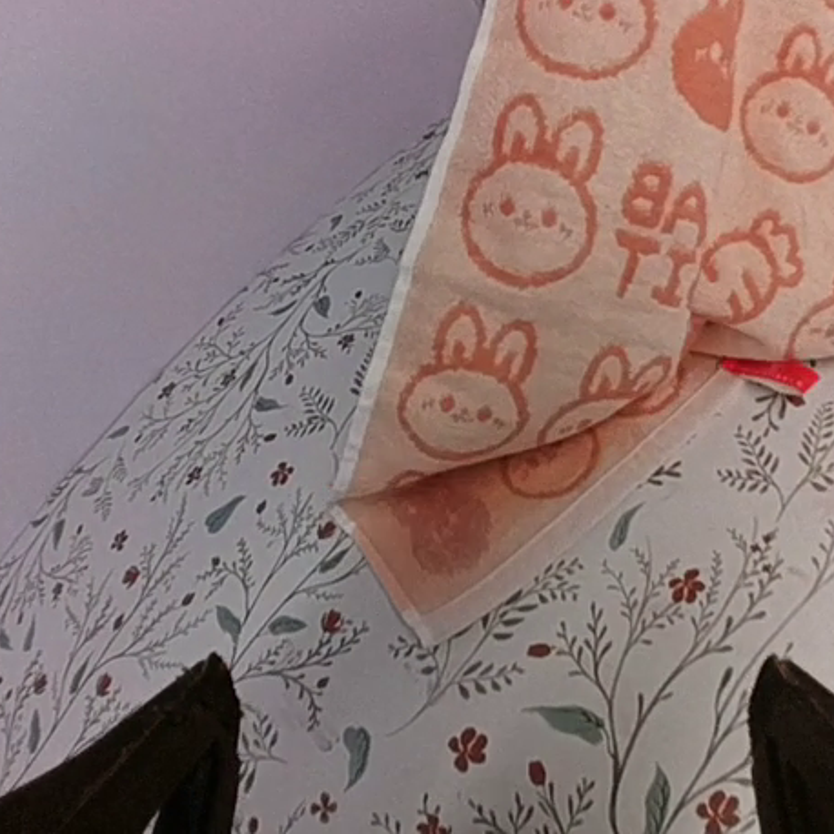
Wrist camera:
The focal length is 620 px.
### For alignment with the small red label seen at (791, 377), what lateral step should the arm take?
Right: 13.8 centimetres

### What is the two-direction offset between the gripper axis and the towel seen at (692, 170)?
Right: 7.2 centimetres and up: 6.9 centimetres

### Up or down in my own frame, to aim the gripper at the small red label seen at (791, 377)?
Down

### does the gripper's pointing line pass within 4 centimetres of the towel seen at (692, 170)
No

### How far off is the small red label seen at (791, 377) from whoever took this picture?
26.6 centimetres

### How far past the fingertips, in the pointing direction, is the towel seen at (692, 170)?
16.0 centimetres

